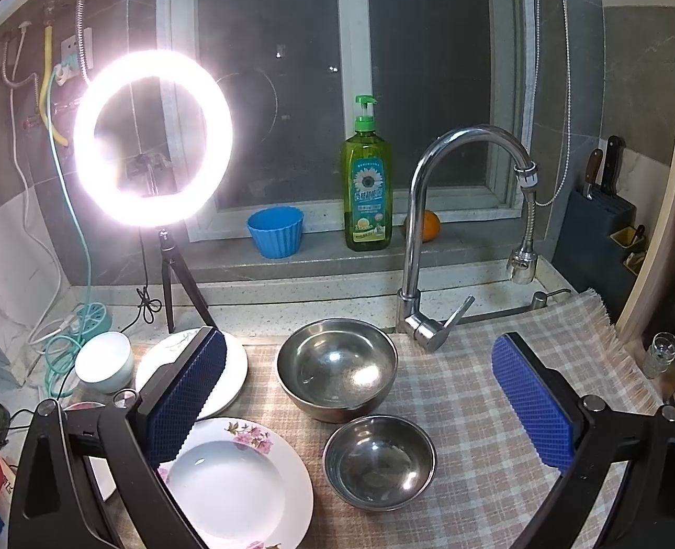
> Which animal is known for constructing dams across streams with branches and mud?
The beaver
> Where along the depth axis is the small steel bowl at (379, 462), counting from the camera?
roughly 12.2 inches
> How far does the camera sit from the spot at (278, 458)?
roughly 12.4 inches
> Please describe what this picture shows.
The picture shows a gripper over a cloth-covered kitchen counter holding metal bowls and white dishes, with a tap, a green pump bottle and a lit ring light near a window.
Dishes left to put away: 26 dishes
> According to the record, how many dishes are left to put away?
26 dishes
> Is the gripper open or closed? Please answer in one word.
Open
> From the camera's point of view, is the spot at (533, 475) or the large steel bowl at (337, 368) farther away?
the large steel bowl at (337, 368)
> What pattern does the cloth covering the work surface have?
A checked (plaid) pattern
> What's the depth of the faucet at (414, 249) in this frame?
roughly 16.6 inches
